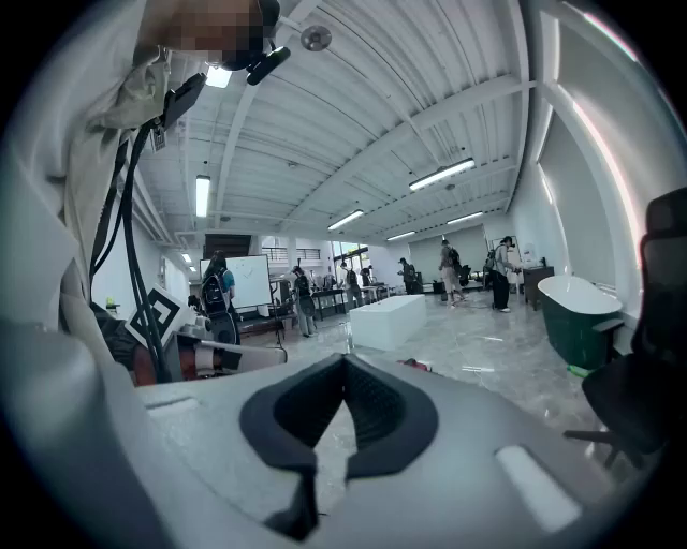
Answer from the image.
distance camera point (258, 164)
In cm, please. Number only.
199.0
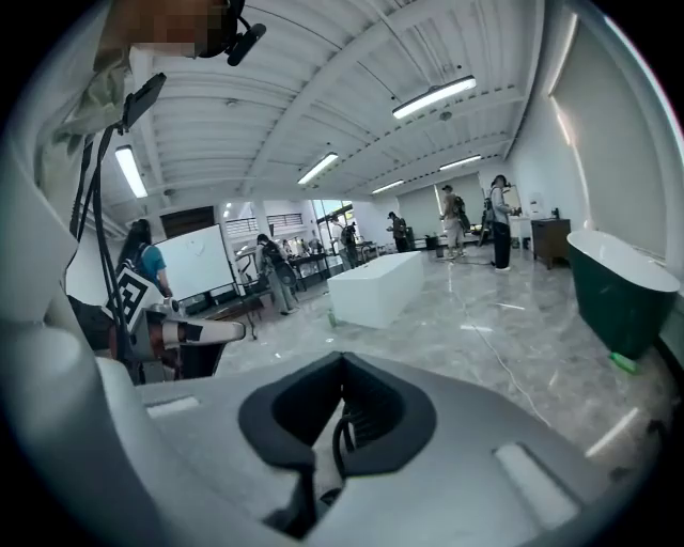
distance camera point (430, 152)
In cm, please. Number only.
342.5
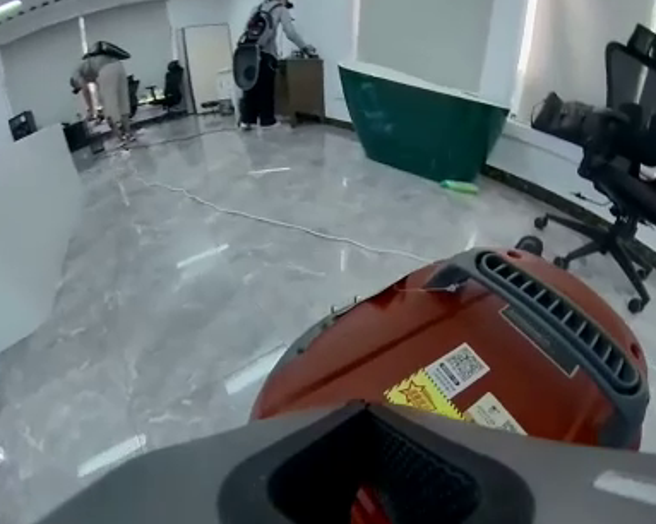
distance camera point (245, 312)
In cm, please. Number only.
71.4
